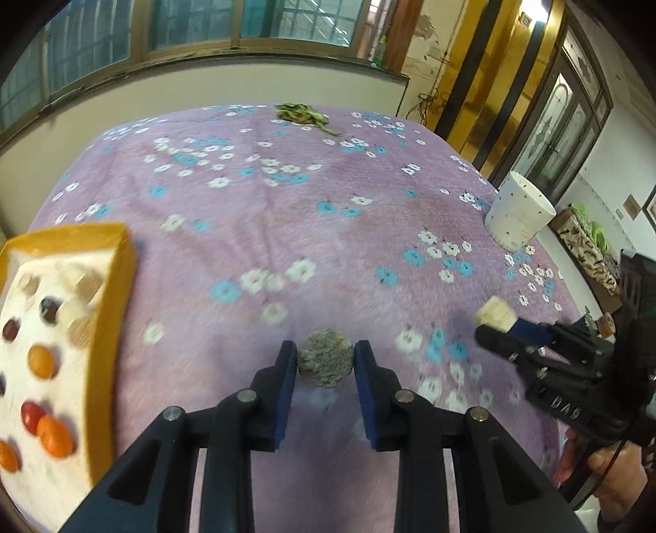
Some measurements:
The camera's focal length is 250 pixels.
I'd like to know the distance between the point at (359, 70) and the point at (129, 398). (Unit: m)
approximately 1.421 m

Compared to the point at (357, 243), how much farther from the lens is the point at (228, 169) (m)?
approximately 0.045 m

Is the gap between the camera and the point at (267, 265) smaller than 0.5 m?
yes

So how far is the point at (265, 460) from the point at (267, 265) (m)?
approximately 0.156 m

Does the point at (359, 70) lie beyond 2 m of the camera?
no

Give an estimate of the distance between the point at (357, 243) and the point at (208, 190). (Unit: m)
approximately 0.188 m

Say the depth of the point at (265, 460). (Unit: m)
approximately 0.130 m

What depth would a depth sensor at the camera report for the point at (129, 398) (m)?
approximately 0.128 m

